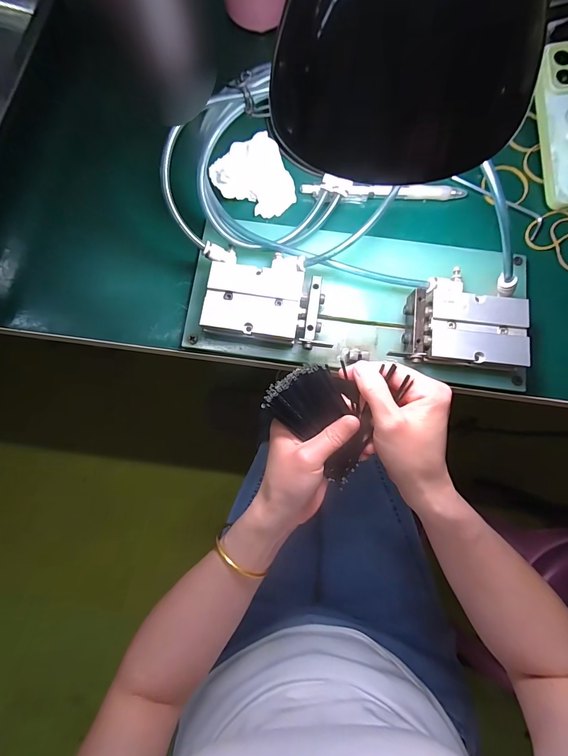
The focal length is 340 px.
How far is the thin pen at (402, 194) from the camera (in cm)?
30.8
